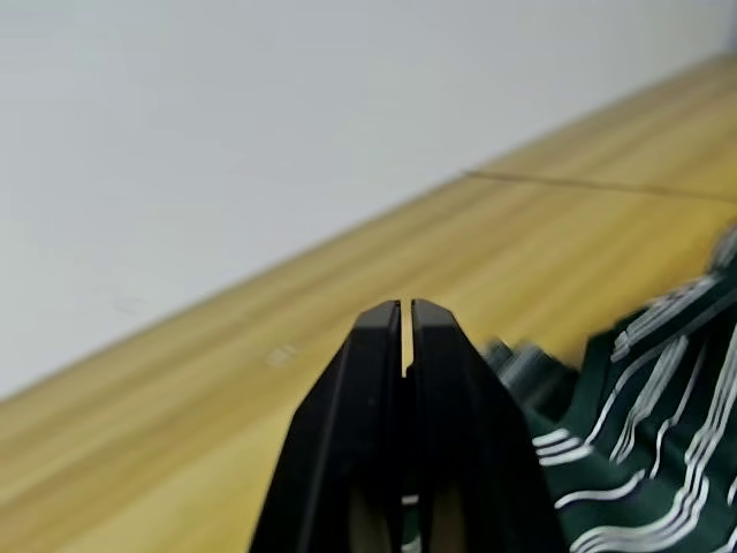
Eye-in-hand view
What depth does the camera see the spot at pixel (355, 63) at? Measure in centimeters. ~55 centimeters.
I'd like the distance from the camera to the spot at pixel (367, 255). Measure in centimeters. ~60 centimeters.
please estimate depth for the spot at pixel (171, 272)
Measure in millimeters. ~526 millimeters.
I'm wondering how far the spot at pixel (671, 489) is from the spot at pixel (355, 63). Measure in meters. ~0.62 meters.
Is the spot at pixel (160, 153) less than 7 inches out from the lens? No.
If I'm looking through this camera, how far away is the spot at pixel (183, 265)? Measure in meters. ~0.53 meters.
